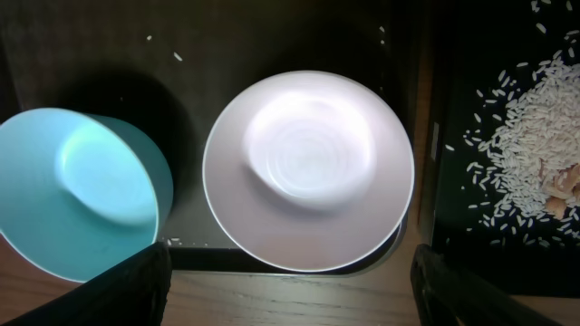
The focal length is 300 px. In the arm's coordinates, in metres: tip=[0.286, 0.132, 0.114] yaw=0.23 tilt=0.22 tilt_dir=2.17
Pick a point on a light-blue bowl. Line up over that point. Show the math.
Light-blue bowl: pixel (87, 182)
Going straight down, the gripper lands at: (301, 172)
Offset right in the picture: about -0.170 m
Offset up in the picture: about -0.014 m
Picture right, in the arm's axes = (cos(yaw), sin(yaw)) = (cos(0.23), sin(0.23)) = (0.974, 0.228)
Picture up, in the arm's axes = (-sin(yaw), cos(yaw)) = (-0.228, 0.974)
Move = offset right * picture right + offset up * picture up = -0.170 * (0.974, 0.228) + (-0.014) * (-0.228, 0.974) = (-0.162, -0.052) m
Goal = tip + move = (0.286, 0.132) + (-0.162, -0.052) = (0.124, 0.080) m
Distance to move = sqrt((-0.162)^2 + (-0.052)^2) = 0.170 m
Lined up to begin with (within 0.02 m)? 0.170 >= 0.02, so no
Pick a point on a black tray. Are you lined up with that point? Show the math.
Black tray: pixel (83, 64)
Going straight down, the gripper lands at: (301, 172)
Offset right in the picture: about -0.157 m
Offset up in the picture: about 0.075 m
Picture right, in the arm's axes = (cos(yaw), sin(yaw)) = (cos(0.23), sin(0.23)) = (0.974, 0.228)
Picture up, in the arm's axes = (-sin(yaw), cos(yaw)) = (-0.228, 0.974)
Move = offset right * picture right + offset up * picture up = -0.157 * (0.974, 0.228) + 0.075 * (-0.228, 0.974) = (-0.170, 0.037) m
Goal = tip + move = (0.286, 0.132) + (-0.170, 0.037) = (0.116, 0.169) m
Distance to move = sqrt((-0.170)^2 + 0.037^2) = 0.174 m
Lined up (within 0.02 m)? 0.174 >= 0.02, so no
